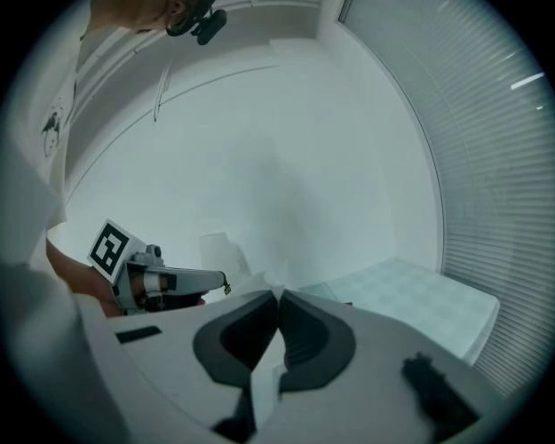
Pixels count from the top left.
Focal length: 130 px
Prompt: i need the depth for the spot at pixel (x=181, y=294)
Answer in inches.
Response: 6

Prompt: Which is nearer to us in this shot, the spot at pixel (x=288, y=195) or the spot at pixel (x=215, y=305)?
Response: spot at pixel (x=215, y=305)

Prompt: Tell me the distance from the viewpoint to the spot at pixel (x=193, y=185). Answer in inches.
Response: 24

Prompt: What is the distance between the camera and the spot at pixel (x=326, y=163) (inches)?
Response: 25

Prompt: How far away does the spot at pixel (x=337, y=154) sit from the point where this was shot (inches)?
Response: 24

